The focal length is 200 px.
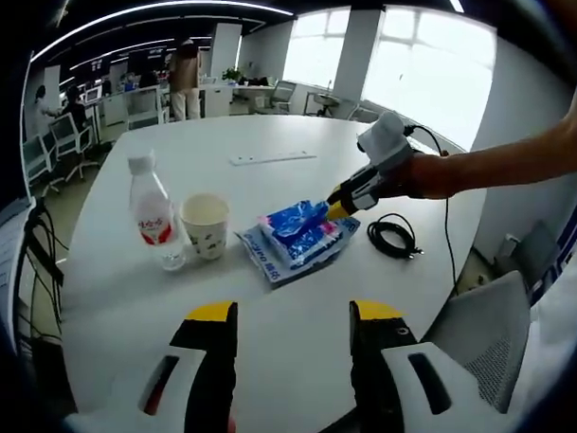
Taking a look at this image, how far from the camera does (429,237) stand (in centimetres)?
41.5

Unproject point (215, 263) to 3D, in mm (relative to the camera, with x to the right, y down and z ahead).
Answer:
(-111, 71, 284)

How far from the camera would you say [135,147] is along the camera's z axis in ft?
1.866

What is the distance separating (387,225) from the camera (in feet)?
1.347

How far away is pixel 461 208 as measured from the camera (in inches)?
23.57

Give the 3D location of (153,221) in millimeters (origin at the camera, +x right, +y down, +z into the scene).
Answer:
(-155, 6, 192)

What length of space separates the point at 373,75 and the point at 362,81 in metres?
0.214

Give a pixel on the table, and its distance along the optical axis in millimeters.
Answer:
(269,179), 495 millimeters

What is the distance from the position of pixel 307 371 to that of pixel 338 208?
24.5 centimetres

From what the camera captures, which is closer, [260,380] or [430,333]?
[260,380]

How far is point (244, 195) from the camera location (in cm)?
42.7

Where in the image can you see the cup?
(205, 225)

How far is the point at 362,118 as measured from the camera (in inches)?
87.35

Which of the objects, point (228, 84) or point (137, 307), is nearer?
point (137, 307)

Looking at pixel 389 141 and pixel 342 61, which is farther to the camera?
pixel 342 61

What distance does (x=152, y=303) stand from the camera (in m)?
0.209

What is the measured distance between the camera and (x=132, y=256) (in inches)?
10.03

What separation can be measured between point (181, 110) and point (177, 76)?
0.488m

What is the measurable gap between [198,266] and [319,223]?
0.217 m
